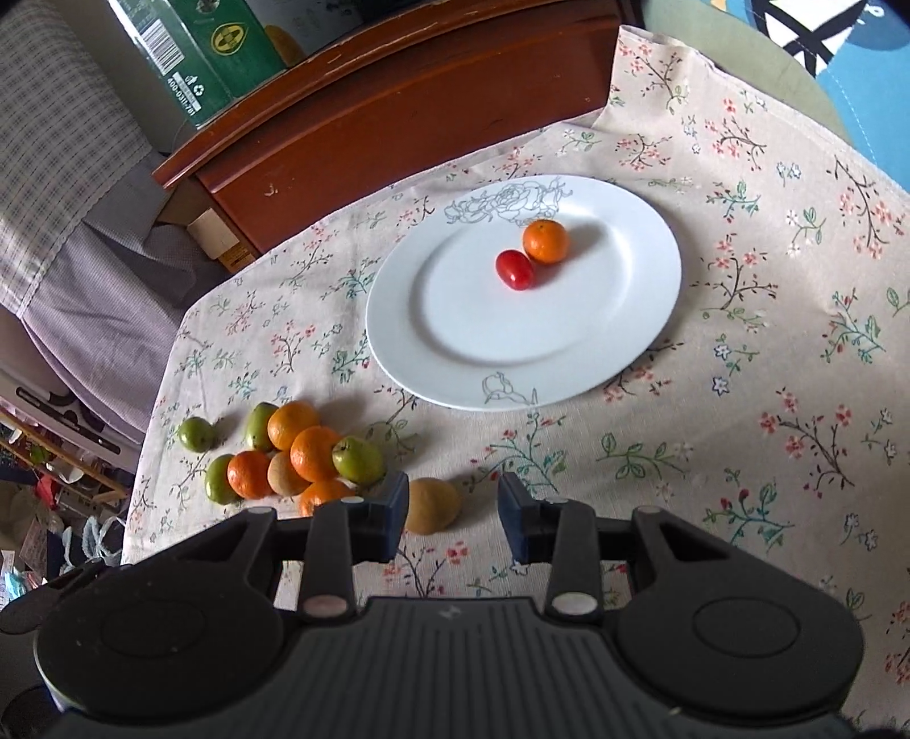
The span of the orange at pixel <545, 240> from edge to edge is 0.028 m.
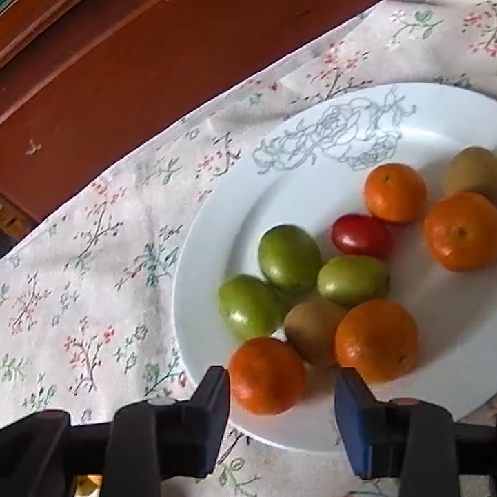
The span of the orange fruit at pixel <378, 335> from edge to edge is 0.032 m.
